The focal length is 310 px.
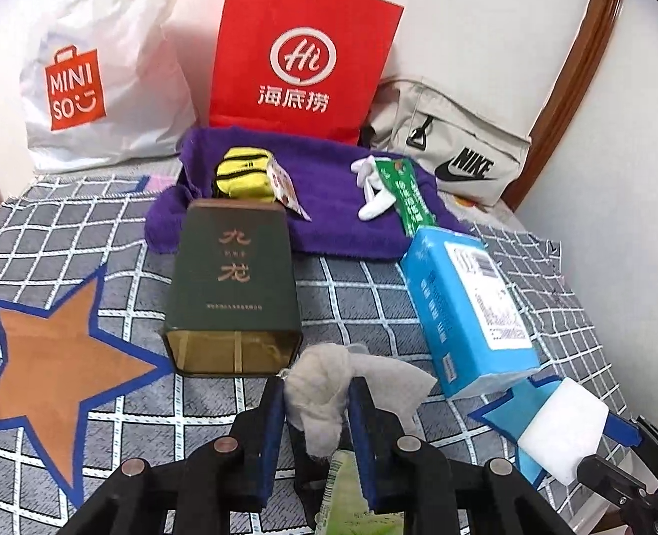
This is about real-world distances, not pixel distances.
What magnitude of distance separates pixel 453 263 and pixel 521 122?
0.610 meters

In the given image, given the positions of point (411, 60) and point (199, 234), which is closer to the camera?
point (199, 234)

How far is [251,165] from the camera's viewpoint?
0.323 m

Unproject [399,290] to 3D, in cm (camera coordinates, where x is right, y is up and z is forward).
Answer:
(7.0, -2.2, 30.1)

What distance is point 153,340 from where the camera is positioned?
189 millimetres

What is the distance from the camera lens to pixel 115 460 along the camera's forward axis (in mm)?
125

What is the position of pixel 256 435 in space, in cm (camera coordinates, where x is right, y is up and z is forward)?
(-2.1, -4.8, 7.7)

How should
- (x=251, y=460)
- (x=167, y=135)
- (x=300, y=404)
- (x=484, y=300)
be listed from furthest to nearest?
(x=167, y=135) → (x=484, y=300) → (x=300, y=404) → (x=251, y=460)

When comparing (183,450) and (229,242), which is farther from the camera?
(229,242)

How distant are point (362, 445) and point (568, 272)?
73.0 cm

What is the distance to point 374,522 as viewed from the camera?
126mm

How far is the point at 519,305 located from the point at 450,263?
0.544 ft

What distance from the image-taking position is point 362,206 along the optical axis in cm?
37.9

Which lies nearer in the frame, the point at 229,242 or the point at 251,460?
the point at 251,460

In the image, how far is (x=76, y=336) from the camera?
16.8cm

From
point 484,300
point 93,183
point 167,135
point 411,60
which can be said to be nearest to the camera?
point 484,300

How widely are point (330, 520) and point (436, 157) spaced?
1.633 feet

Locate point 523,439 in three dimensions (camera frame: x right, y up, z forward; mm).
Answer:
(120, -98, 137)

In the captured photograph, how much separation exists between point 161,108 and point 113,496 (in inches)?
15.47

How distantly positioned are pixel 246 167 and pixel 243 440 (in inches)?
11.69

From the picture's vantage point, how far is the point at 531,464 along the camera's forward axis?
0.639 ft

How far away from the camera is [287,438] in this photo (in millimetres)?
175

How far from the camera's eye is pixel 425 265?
0.278 m
